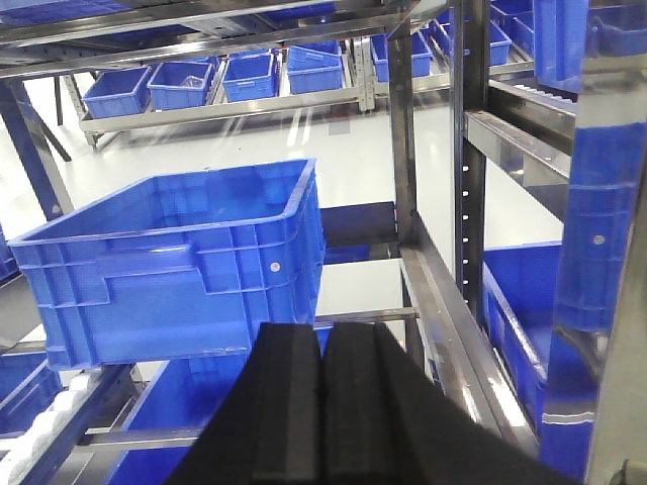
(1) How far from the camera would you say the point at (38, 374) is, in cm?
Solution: ~106.3 cm.
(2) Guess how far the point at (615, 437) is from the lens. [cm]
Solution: ~28.0 cm.
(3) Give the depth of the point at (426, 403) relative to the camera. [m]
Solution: ~0.084 m.
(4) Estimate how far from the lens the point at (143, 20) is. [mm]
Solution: ~527 mm.
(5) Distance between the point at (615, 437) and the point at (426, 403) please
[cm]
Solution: ~26.0 cm.
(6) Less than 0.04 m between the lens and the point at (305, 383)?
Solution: No.
